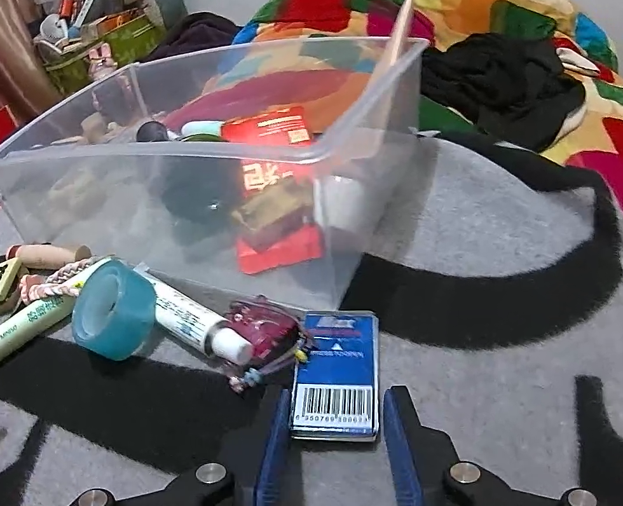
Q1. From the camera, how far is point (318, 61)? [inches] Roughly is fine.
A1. Around 9 in

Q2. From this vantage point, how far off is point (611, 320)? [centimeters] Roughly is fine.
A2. Around 13 cm

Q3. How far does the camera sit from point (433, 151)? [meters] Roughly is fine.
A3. Around 0.22 m

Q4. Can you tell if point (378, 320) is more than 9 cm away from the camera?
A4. Yep

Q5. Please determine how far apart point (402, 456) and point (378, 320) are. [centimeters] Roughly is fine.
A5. Around 7 cm

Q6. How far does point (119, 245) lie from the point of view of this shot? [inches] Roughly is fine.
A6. Around 7 in

